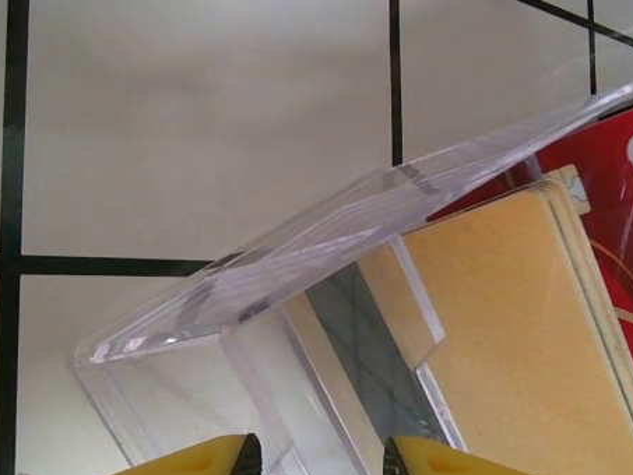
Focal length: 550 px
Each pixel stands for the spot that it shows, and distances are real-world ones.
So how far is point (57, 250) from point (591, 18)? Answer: 21.6 centimetres
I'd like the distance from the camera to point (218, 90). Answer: 13.7 centimetres
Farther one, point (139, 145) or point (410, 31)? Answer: point (410, 31)
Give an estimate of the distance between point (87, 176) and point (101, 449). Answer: 5.8 centimetres
